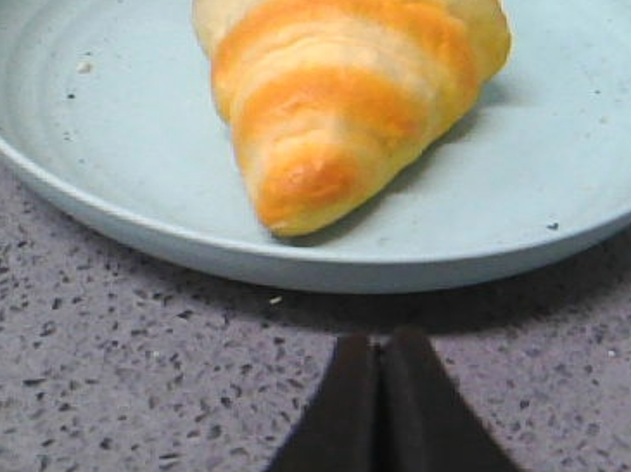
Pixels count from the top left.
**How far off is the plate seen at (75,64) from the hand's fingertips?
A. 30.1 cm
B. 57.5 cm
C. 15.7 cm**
C. 15.7 cm

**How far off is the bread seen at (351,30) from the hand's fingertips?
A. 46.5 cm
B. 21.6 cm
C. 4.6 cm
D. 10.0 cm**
D. 10.0 cm

